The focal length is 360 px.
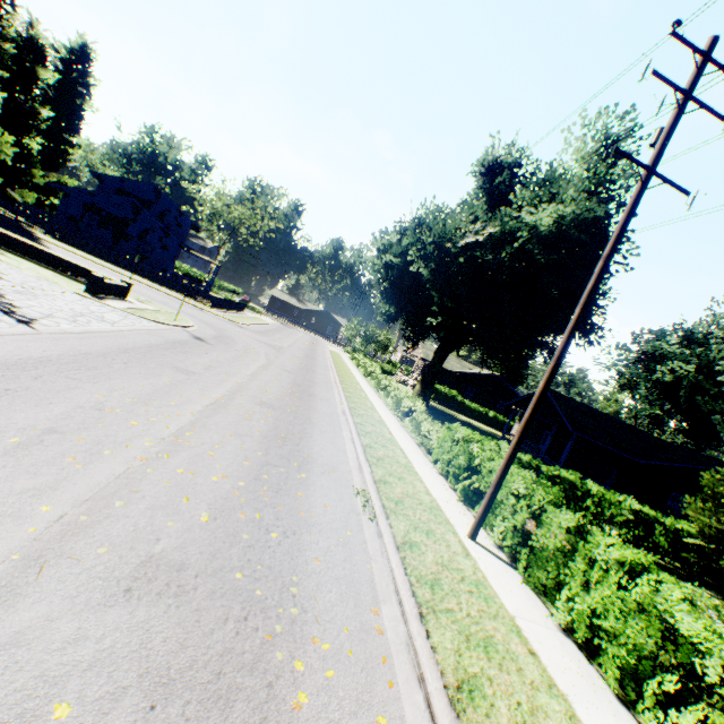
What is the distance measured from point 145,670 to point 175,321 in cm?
1809

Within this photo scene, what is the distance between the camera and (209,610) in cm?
372

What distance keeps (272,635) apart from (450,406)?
140 ft

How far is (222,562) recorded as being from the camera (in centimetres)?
442

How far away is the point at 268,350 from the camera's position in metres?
24.4

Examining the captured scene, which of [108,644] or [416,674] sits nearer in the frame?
[108,644]

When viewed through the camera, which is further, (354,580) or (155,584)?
(354,580)

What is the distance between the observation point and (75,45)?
4850 cm

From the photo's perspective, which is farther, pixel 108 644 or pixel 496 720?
pixel 496 720

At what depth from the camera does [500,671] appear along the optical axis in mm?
4570

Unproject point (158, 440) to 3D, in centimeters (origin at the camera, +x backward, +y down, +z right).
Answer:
(-654, 142, -367)

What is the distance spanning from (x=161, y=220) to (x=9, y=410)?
49.3 m

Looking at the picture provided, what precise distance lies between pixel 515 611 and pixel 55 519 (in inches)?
267

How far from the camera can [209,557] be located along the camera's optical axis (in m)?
4.42

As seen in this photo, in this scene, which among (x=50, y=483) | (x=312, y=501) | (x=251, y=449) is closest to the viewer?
(x=50, y=483)

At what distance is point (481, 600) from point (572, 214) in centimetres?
2226

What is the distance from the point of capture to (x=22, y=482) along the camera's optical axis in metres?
4.24

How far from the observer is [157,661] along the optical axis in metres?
3.05

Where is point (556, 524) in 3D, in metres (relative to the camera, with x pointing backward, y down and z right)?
(-7.19, 3.22, 3.85)

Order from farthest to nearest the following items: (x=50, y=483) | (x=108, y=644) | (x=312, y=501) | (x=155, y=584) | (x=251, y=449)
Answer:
(x=251, y=449) > (x=312, y=501) > (x=50, y=483) > (x=155, y=584) > (x=108, y=644)

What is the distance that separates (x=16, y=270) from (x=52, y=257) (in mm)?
4160

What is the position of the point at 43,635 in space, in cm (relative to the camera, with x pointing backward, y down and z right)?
(-287, 217, -252)

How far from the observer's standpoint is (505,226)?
22.8 meters
